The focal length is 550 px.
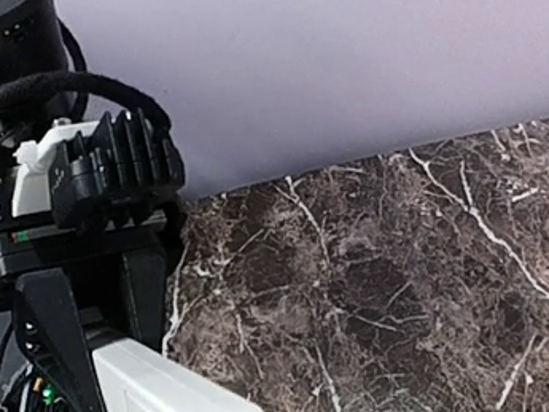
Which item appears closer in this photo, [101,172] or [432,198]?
[101,172]

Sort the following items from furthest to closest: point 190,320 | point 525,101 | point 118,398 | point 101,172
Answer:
point 525,101, point 190,320, point 118,398, point 101,172

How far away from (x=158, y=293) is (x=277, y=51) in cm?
47.8

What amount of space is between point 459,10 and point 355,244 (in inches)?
12.86

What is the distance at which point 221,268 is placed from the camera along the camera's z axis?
0.591m

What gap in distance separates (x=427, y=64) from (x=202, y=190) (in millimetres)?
344

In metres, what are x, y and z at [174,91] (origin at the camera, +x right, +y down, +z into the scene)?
(-0.119, -0.141, 0.648)

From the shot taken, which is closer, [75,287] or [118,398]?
[118,398]

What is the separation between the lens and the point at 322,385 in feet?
1.505

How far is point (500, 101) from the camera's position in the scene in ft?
2.365

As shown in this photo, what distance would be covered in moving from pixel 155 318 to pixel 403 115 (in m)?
0.574

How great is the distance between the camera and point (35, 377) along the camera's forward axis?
0.519 m

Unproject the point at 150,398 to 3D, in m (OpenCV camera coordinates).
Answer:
(-0.035, 0.054, 0.144)

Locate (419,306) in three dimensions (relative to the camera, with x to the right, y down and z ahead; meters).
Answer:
(0.139, 0.093, 0.503)

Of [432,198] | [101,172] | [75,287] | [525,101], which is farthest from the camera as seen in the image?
[525,101]

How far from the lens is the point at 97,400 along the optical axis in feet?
0.624

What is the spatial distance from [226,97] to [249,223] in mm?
159

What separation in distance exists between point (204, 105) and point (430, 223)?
11.99 inches

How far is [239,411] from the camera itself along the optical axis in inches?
4.93

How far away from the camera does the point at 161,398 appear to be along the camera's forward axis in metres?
0.141

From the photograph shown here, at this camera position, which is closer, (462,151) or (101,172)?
(101,172)

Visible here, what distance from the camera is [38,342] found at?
213 mm

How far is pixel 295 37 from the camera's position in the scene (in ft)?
2.069
